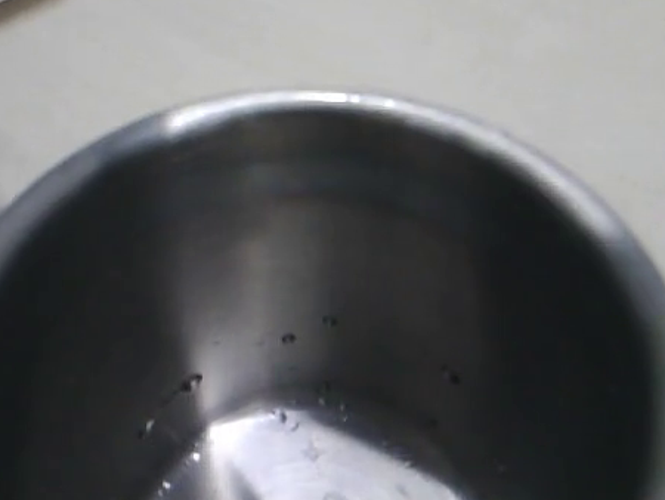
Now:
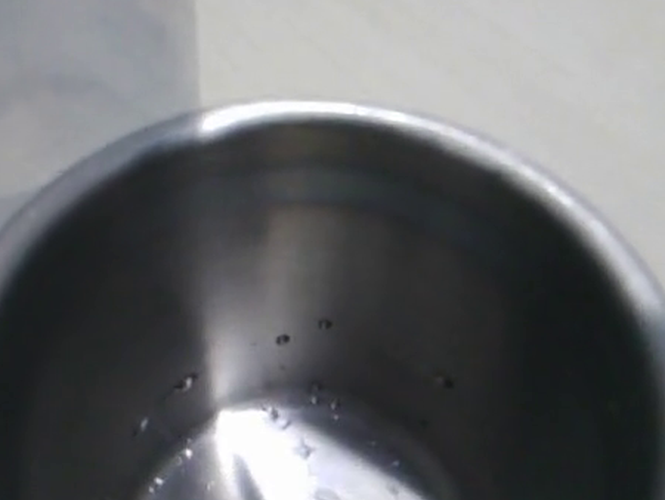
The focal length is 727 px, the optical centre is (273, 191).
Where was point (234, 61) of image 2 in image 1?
[67, 99]
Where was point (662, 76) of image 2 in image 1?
[478, 48]
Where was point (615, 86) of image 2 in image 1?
[436, 64]
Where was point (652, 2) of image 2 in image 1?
out of view
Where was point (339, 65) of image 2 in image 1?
[174, 87]
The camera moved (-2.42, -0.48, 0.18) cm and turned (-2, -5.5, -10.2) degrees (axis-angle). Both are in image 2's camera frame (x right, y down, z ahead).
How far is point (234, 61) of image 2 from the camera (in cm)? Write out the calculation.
Match in image 1: (67, 99)
Lens distortion: small
Without the rotation = (67, 99) rotated by (2, 5.5, 10.2) degrees = (161, 47)
Disparity in x = 161 − 234 = -73 px
Pixels from centre = 161 − 273 = -112 px
Depth = (focal length × move right − pixels from centre × move ahead) ÷ disparity = (727 × (-2.42) − (-112) × 0.18) ÷ (-73) = (-1759.34 − (-20.16)) ÷ (-73) = -1739.18 ÷ (-73) = 23.8 cm
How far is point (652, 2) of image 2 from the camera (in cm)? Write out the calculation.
Match in image 1: out of view, so can't triangulate
Estimated depth ≈ 27.0 cm
